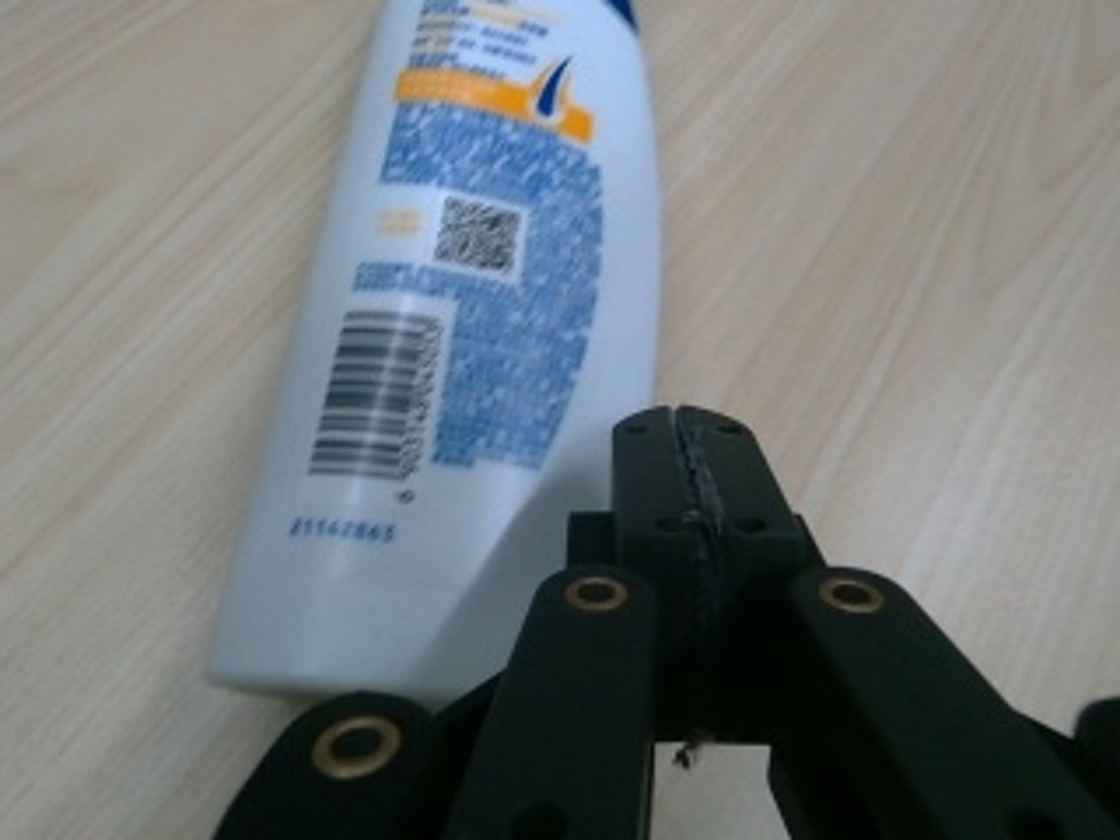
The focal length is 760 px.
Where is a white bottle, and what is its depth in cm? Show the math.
Location: (470, 365)
Endpoints: (303, 309), (648, 402)
Span in the image = sqrt((648 - 303)^2 + (402 - 309)^2) = 357 px
Physical span ≈ 5.6 cm
Distance = focal length * physical span / span in the image = 760 * 5.6 / 357 = 11.9 cm
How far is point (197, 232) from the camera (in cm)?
15.5
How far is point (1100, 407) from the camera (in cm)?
16.4
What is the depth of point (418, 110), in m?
0.128
